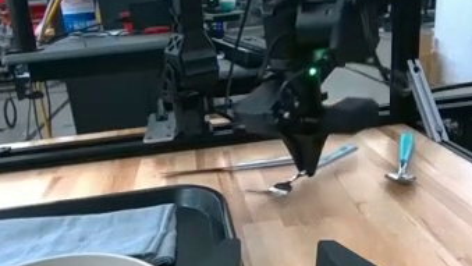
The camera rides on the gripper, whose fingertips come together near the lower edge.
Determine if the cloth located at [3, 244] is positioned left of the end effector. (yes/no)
Yes

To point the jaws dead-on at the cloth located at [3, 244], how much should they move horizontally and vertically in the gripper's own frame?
Left: 260mm / down: 170mm

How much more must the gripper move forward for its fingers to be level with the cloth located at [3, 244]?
Approx. 326mm

